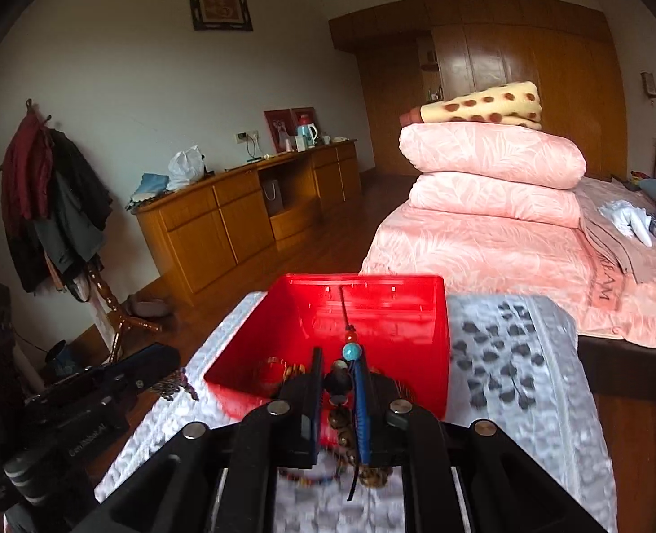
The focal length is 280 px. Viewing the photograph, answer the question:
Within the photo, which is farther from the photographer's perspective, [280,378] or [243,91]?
[243,91]

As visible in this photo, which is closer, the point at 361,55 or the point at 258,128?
the point at 258,128

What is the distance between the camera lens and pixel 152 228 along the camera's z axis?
1.433 m

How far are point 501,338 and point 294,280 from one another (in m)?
0.322

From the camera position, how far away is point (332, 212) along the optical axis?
263.6cm

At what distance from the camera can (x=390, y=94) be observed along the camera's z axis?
335.6cm

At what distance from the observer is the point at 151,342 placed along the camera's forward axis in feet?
4.251

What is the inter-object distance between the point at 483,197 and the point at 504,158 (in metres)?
0.152

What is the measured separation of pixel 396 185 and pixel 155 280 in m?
2.901

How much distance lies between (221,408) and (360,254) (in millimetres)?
1558

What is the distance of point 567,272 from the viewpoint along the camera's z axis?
525 millimetres

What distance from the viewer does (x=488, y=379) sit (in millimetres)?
261

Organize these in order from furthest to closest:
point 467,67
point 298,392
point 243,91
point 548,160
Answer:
point 467,67
point 243,91
point 548,160
point 298,392

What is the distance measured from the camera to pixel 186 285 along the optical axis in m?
1.518

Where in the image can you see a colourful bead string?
[311, 476]

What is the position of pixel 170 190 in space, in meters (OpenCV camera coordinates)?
(-0.986, -0.489, 1.481)

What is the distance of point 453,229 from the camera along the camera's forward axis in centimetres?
77.8

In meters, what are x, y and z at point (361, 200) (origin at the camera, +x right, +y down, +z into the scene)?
(0.362, -0.721, 2.936)

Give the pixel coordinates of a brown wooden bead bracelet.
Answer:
(342, 422)
